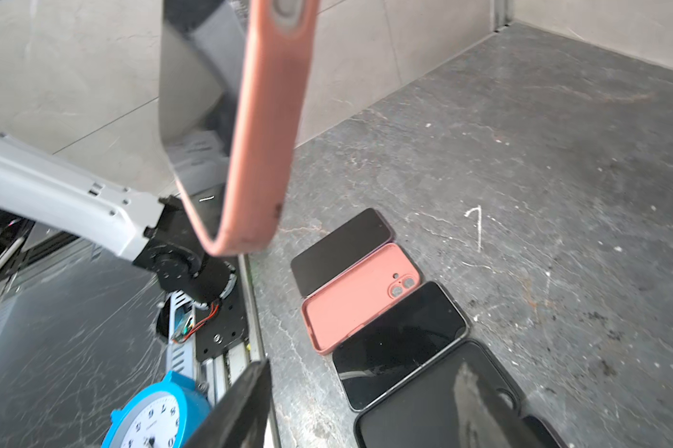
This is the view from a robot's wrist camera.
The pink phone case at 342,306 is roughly 3 in across.
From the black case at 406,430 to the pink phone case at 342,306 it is 6 in.
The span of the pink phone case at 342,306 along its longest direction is 6 in.
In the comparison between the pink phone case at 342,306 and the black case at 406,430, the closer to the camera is the black case.
